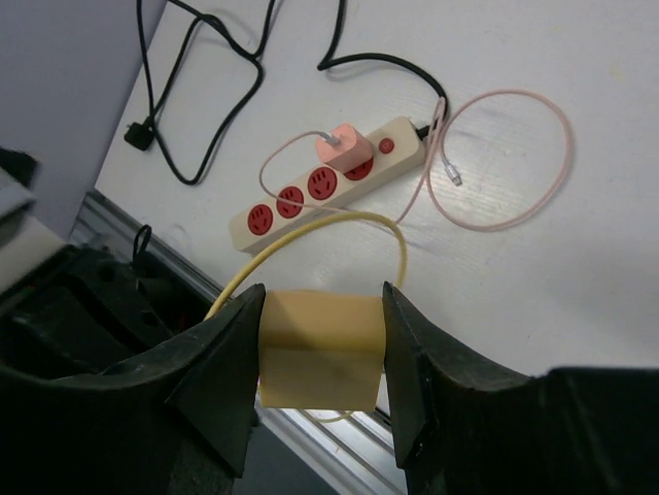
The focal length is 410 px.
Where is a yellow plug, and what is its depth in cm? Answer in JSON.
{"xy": [315, 355], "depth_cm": 13.1}
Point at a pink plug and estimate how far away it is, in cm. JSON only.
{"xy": [345, 147], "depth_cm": 37.9}
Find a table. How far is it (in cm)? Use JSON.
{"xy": [576, 289], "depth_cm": 34.1}
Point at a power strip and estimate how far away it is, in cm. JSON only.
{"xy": [269, 219], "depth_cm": 46.8}
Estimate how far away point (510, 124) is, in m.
0.382
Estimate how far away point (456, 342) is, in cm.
9.2
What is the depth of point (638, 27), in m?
0.341
